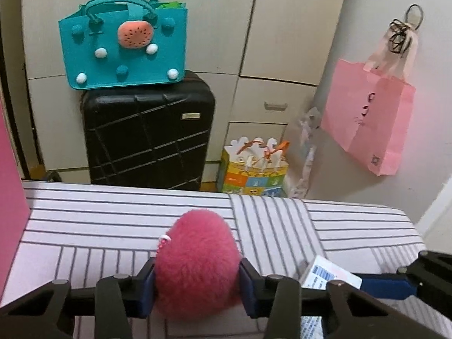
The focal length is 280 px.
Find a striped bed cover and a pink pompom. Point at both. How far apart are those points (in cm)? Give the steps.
Striped bed cover: at (84, 233), depth: about 18.7 cm
Pink pompom: at (197, 261), depth: about 13.5 cm
Offset in the image plane: about 7.9 cm
Depth offset = 18.7 - 13.5 = 5.2 cm
Distance = sqrt(offset in the image plane^2 + depth offset^2) = sqrt(7.9^2 + 5.2^2) = 9.5 cm
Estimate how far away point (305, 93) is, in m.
0.990
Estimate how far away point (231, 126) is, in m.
1.039
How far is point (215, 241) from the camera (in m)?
0.143
